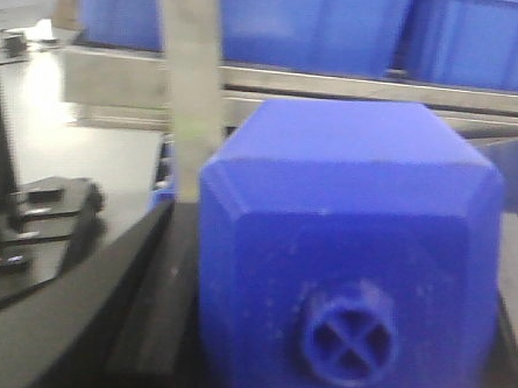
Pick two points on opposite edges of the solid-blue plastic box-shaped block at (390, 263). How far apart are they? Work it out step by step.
Actual size ≈ 4.2 cm
Endpoints: (201, 262), (496, 265)
Apparent size = √((496 - 201)² + (265 - 262)²) = 295 px
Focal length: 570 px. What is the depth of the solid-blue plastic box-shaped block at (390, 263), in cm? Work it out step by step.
Distance from the camera = focal length × actual size / apparent size = 570 × 4.2 / 295 = 8.1 cm
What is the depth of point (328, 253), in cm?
7.6
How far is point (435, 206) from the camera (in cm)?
7.6
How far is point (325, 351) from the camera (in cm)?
7.7
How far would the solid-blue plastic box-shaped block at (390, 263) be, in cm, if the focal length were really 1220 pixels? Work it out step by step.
Distance from the camera = focal length × actual size / apparent size = 1220 × 4.2 / 295 = 17.4 cm
